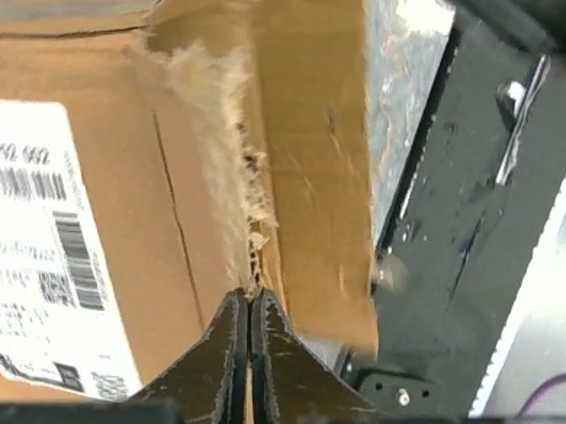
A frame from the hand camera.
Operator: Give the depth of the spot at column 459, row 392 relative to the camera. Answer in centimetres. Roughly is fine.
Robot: About 45 cm.
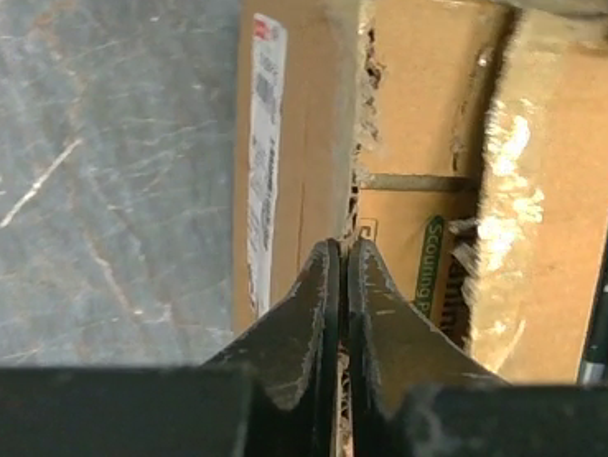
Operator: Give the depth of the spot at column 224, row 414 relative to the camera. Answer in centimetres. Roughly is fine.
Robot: About 4 cm.
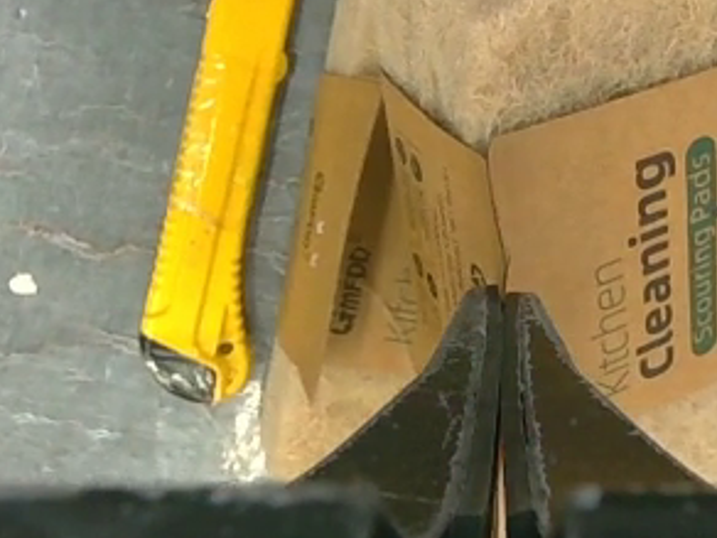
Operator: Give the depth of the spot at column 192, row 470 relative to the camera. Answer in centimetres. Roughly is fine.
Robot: About 32 cm.
